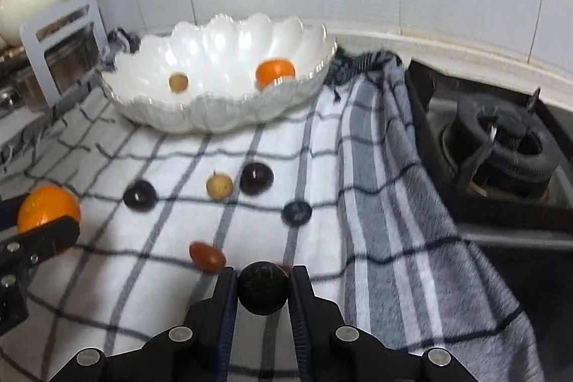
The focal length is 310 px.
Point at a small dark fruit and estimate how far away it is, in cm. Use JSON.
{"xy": [261, 282], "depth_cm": 12.0}
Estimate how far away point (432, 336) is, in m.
0.145
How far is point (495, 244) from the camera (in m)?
0.181
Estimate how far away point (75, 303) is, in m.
0.193
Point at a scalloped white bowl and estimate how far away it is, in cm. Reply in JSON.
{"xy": [220, 54], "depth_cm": 43.5}
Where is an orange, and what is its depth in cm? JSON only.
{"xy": [50, 203], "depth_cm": 14.8}
